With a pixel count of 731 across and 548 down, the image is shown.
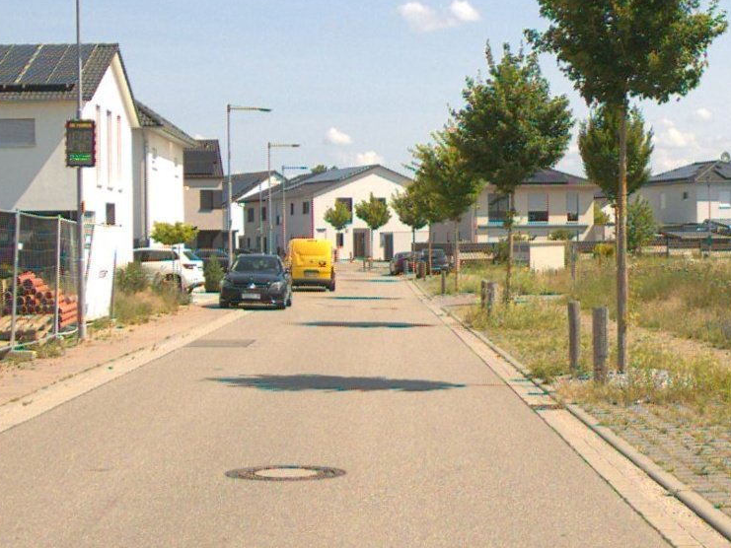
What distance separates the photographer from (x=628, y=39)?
17932 millimetres

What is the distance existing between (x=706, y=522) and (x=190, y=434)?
18.5ft

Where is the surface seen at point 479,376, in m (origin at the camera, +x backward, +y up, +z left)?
(-20.14, -1.23, -1.45)

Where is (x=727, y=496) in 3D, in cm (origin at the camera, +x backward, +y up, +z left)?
(-988, -133, -226)

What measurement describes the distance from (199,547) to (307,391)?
9351 millimetres

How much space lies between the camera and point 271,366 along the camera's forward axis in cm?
2175

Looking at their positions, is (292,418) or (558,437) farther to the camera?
(292,418)

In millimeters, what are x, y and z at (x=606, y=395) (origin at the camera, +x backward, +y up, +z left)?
(-16556, -1210, -2517)

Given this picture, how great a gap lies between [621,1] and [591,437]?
6240 millimetres

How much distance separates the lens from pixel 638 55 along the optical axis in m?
18.2

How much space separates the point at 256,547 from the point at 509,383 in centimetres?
1069

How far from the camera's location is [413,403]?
54.2 feet

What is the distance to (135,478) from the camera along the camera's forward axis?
36.3 ft

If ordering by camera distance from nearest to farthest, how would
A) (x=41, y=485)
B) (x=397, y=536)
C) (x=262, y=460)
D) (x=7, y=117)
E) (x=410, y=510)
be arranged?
(x=397, y=536) → (x=410, y=510) → (x=41, y=485) → (x=262, y=460) → (x=7, y=117)

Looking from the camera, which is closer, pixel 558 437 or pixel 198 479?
pixel 198 479

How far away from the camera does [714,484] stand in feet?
33.9

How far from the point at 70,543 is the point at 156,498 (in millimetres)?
1546

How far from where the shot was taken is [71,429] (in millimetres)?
13965

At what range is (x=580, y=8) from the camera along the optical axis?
1806 cm

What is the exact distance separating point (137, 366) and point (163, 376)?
1.87 m

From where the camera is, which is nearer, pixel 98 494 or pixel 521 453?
pixel 98 494

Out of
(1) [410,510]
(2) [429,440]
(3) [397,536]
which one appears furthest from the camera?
(2) [429,440]

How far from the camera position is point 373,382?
1905 cm
